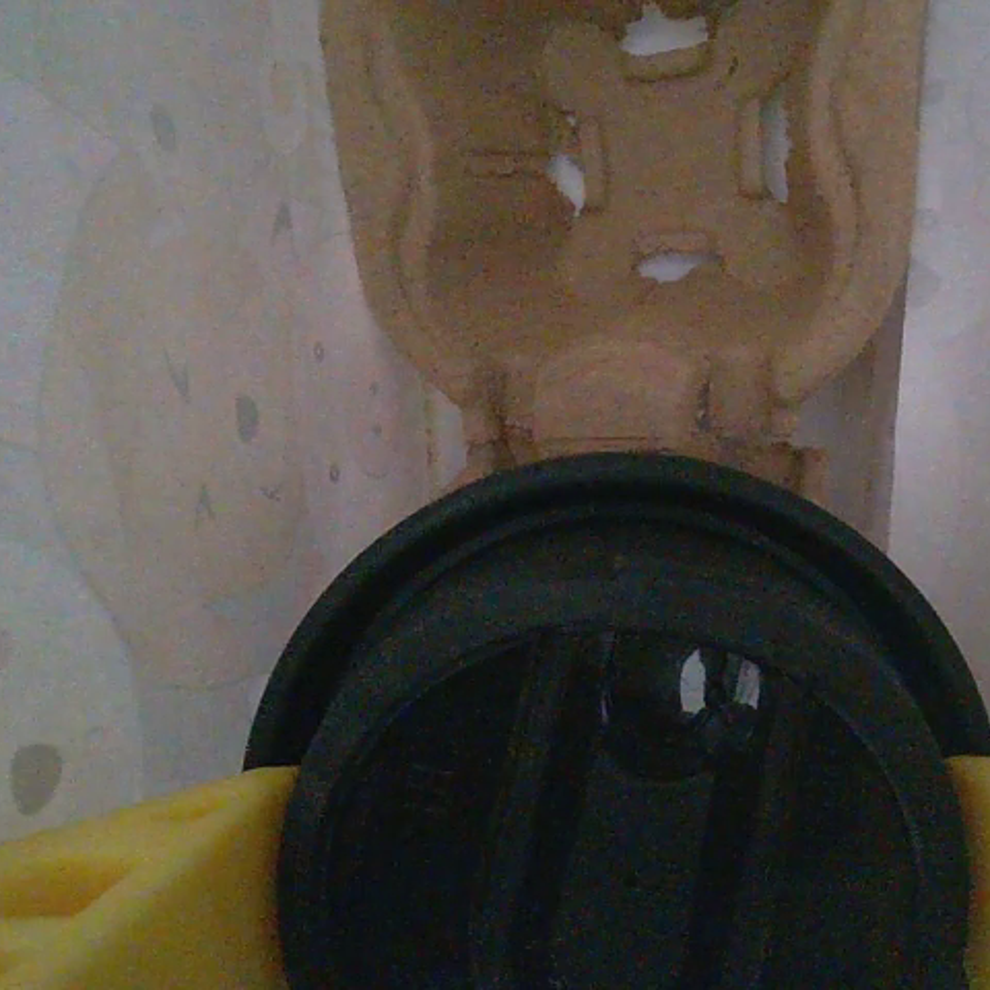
Q1. Work out whether, in its camera frame, the gripper shifts up or down to point straight at the round black lid located at <625, 683>. Tell me briefly.
A1. Shift up.

Q2. What distance separates the round black lid located at <625, 683> from the camera? Round it. Tell me briefly.
A2. Roughly 9 cm.

